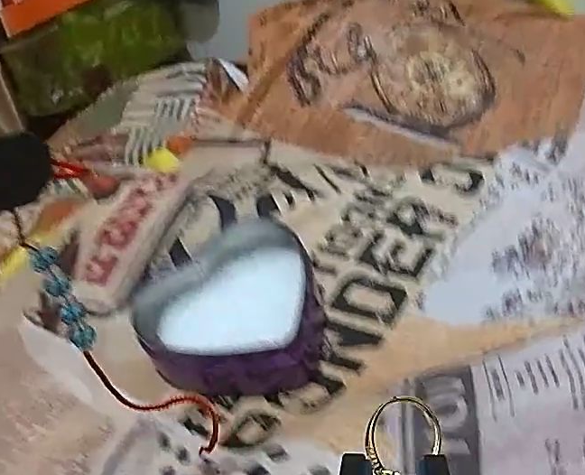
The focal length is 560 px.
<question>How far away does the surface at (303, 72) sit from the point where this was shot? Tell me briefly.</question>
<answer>From the viewpoint of this photo, the surface at (303, 72) is 58.3 centimetres away.</answer>
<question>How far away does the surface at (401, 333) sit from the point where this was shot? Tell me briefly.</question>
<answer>From the viewpoint of this photo, the surface at (401, 333) is 27.5 centimetres away.</answer>
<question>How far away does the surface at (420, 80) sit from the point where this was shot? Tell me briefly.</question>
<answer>From the viewpoint of this photo, the surface at (420, 80) is 55.8 centimetres away.</answer>
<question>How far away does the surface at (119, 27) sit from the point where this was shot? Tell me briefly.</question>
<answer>From the viewpoint of this photo, the surface at (119, 27) is 155.1 centimetres away.</answer>
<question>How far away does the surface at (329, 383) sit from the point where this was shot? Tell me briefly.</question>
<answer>From the viewpoint of this photo, the surface at (329, 383) is 26.4 centimetres away.</answer>
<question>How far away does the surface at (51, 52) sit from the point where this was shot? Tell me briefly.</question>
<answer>From the viewpoint of this photo, the surface at (51, 52) is 148.8 centimetres away.</answer>
